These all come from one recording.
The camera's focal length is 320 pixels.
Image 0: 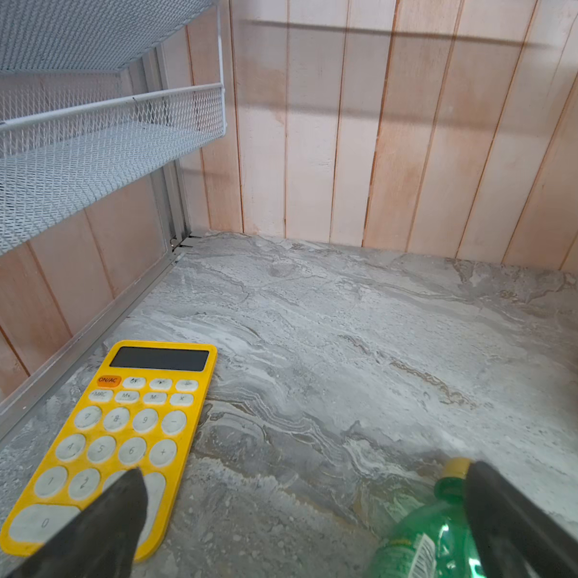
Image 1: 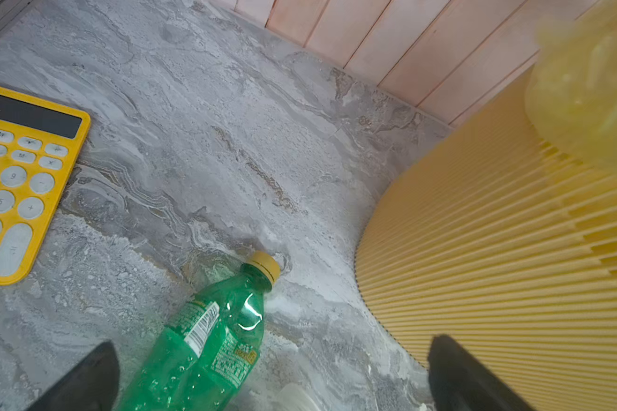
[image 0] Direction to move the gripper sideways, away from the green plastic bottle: left.
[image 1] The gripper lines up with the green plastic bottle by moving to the left.
